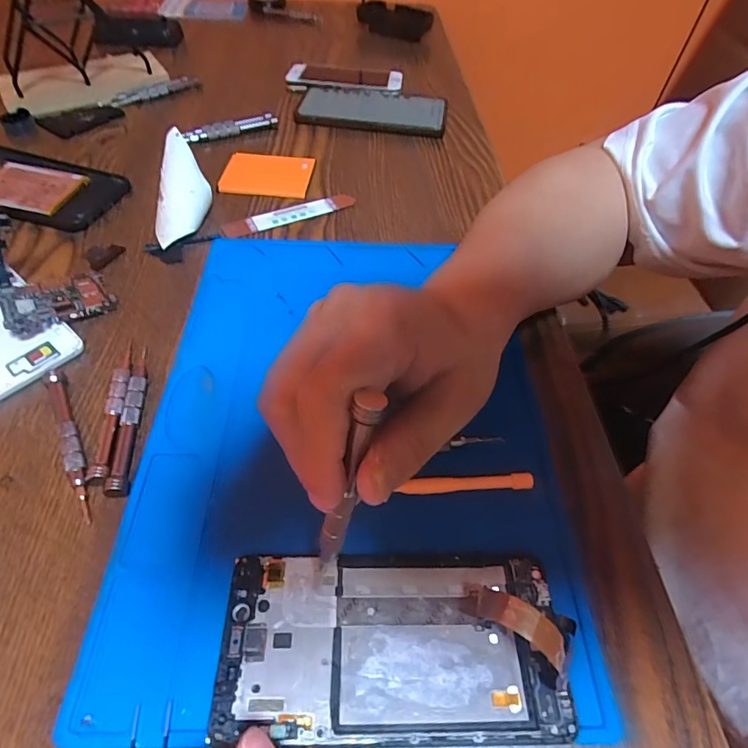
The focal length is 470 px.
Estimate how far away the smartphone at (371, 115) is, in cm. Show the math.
Opposite edges: (299, 103), (445, 120)
True span across the line of sight ≈ 16.2 cm
Span in pixels = √((445 − 299)² + (120 − 103)²) = 147 px
Depth = focal length × true span / span in pixels = 470 × 16.2 / 147 = 51.8 cm
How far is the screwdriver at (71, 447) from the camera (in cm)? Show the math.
Opposite edges: (55, 371), (87, 524)
True span across the line of sight ≈ 8.8 cm
Span in pixels = √((87 − 55)² + (524 − 371)²) = 156 px
Depth = focal length × true span / span in pixels = 470 × 8.8 / 156 = 26.5 cm
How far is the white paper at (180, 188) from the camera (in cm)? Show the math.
Opposite edges: (176, 126), (164, 249)
True span across the line of sight ≈ 10.1 cm
Span in pixels = √((176 − 164)² + (249 − 126)²) = 124 px
Depth = focal length × true span / span in pixels = 470 × 10.1 / 124 = 38.3 cm
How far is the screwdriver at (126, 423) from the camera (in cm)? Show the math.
Opposite edges: (146, 352), (113, 497)
True span across the line of sight ≈ 8.7 cm
Span in pixels = √((146 − 113)² + (497 − 352)²) = 149 px
Depth = focal length × true span / span in pixels = 470 × 8.7 / 149 = 27.4 cm
